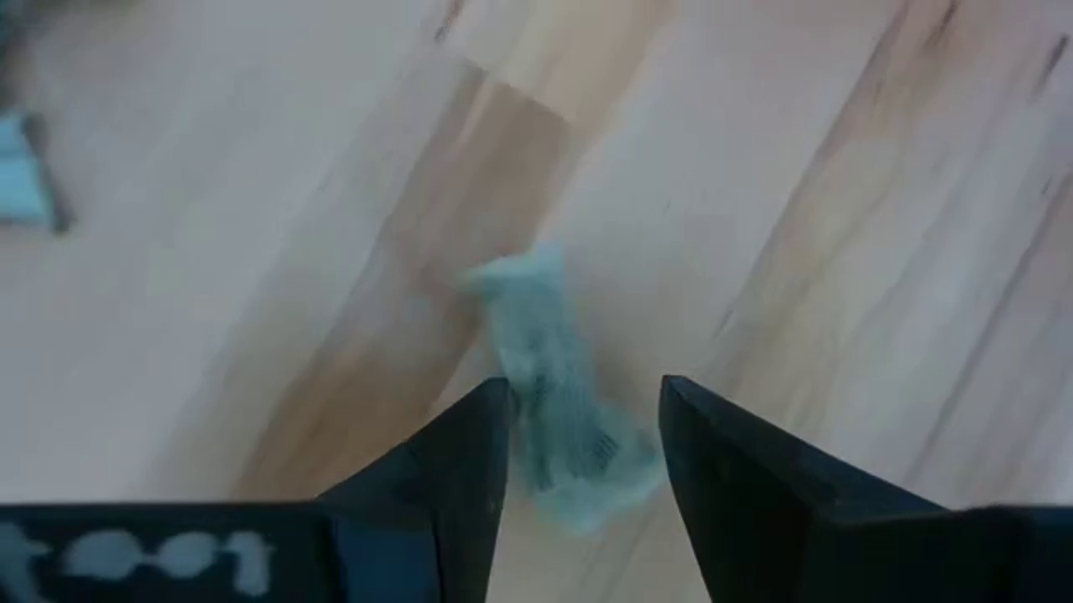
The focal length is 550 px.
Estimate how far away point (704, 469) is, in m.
0.084
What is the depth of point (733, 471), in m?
0.075
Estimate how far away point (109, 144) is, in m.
0.108
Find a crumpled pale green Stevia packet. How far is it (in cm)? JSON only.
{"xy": [554, 411], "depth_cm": 11.1}
